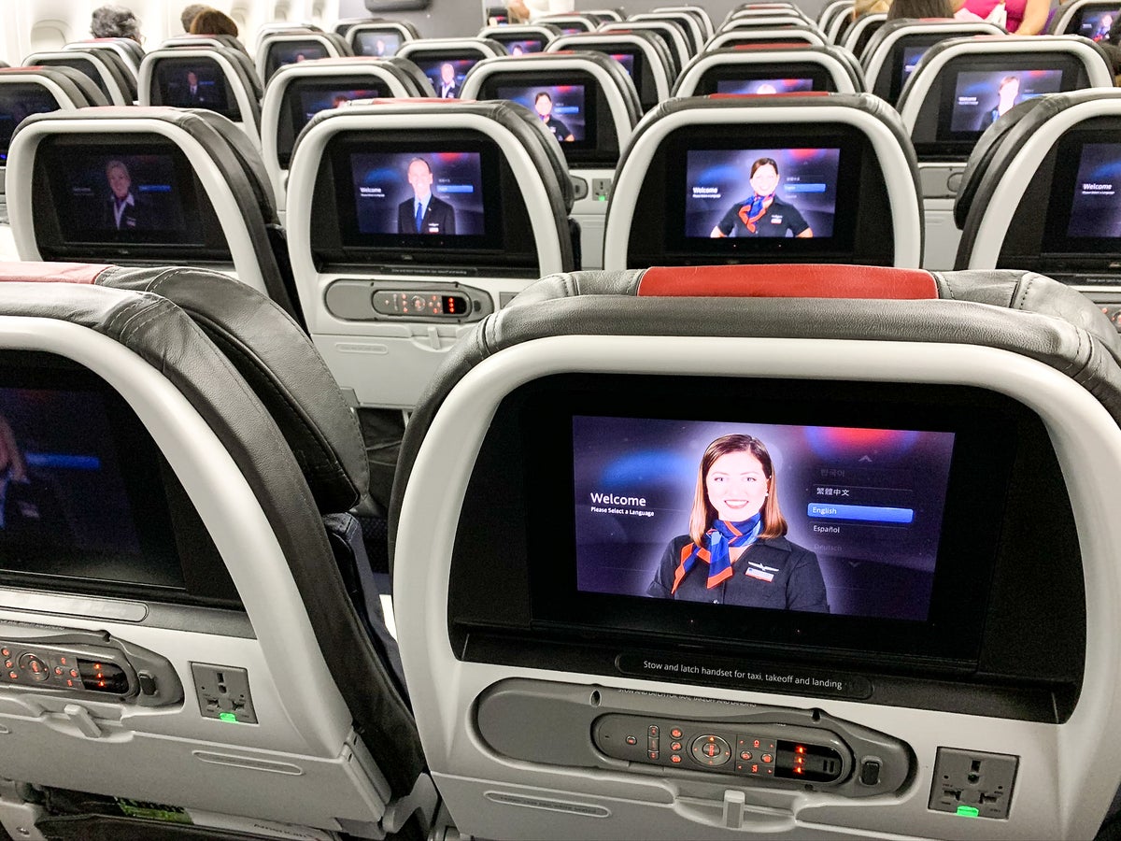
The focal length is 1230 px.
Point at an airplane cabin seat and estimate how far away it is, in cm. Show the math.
Location: (807, 178)
Opposite edges: (612, 192), (917, 178)
Apparent size = sqrt((917 - 612)^2 + (192 - 178)^2) = 305 px
Physical size ≈ 38.3 cm
Depth = focal length * physical size / apparent size = 1230 * 38.3 / 305 = 154.5 cm
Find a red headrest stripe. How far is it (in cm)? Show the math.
Location: (788, 281)
Opposite edges: (640, 281), (934, 284)
Apparent size = sqrt((934 - 640)^2 + (284 - 281)^2) = 294 px
Physical size ≈ 17.7 cm
Depth = focal length * physical size / apparent size = 1230 * 17.7 / 294 = 74.1 cm
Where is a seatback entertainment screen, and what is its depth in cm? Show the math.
Location: (760, 512)
Opposite edges: (575, 503), (942, 526)
Apparent size = sqrt((942 - 575)^2 + (526 - 503)^2) = 368 px
Physical size ≈ 23.4 cm
Depth = focal length * physical size / apparent size = 1230 * 23.4 / 368 = 78.2 cm
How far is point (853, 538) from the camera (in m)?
0.774
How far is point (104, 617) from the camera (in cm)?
90.1
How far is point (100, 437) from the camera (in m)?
0.825
